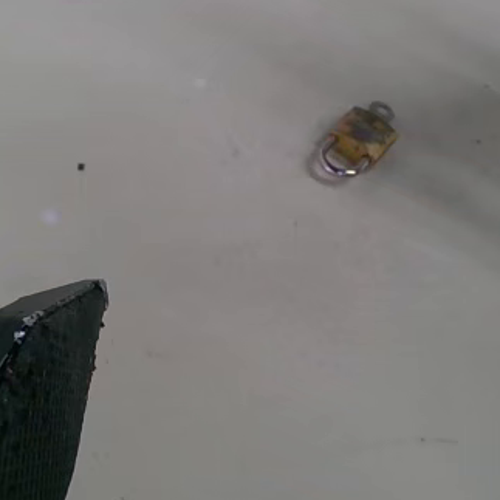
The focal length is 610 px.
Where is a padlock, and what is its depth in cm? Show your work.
Position in the image: (359, 138)
Edges: (335, 122), (377, 163)
Span in pixels = sqrt((377 - 335)**2 + (163 - 122)**2) = 59 px
Physical span ~ 2.5 cm
Depth = focal length * physical span / span in pixels = 610 * 2.5 / 59 = 25.8 cm
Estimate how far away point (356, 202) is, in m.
0.226
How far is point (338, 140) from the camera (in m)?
0.243
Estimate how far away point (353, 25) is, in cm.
29.5
